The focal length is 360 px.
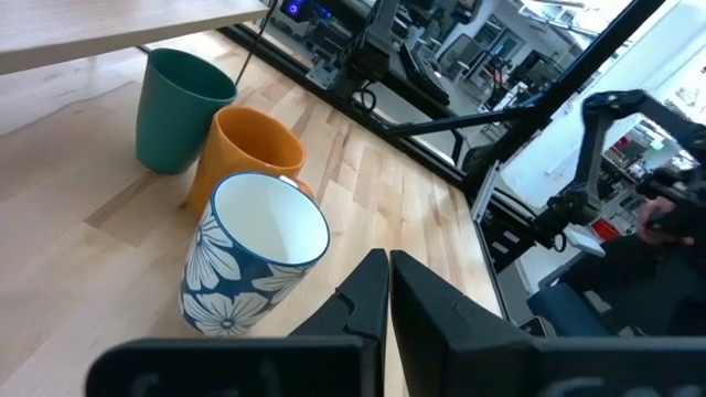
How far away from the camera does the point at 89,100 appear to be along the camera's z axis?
321 millimetres

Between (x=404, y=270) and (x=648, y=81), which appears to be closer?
(x=404, y=270)

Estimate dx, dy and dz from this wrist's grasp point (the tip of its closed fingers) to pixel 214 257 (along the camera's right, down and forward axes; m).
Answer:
(-0.097, 0.015, 0.108)

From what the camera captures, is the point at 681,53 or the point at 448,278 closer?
the point at 448,278

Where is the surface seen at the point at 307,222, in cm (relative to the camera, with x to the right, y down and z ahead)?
(-3.4, 1.4, 24.6)

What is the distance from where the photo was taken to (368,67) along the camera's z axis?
0.72m

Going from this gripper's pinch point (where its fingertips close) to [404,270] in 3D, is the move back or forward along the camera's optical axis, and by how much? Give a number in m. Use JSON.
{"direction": "back", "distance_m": 0.021}

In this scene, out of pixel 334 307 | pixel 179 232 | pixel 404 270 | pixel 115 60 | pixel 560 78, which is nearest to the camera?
pixel 334 307

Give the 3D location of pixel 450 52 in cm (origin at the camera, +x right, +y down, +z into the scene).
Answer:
(115.9, -184.4, 437.7)

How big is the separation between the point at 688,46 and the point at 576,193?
354.5 cm

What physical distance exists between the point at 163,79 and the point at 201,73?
64 mm

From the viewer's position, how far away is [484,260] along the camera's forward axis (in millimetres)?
648

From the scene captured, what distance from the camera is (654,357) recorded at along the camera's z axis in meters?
0.04

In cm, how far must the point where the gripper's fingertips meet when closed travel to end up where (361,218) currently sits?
38.8

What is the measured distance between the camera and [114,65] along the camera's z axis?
37.3cm

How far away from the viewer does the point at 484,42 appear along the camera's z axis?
4181 millimetres

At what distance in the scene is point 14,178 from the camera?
9.49 inches

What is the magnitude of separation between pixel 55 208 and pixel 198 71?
184 millimetres

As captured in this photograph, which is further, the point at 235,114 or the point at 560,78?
the point at 560,78

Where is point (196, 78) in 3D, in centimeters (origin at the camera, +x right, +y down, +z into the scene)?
(-16.1, -12.5, 35.9)

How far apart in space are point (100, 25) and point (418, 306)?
25.4cm

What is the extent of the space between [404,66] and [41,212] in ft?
3.69

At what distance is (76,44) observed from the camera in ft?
0.63

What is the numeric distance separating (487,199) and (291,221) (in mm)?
677

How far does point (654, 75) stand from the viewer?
3.29 m

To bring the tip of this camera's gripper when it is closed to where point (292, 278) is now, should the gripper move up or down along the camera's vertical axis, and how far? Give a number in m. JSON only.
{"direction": "down", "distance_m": 0.029}

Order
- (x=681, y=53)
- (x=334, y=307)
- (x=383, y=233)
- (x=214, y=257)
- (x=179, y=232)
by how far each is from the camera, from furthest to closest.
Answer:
(x=681, y=53) > (x=383, y=233) > (x=179, y=232) > (x=214, y=257) > (x=334, y=307)
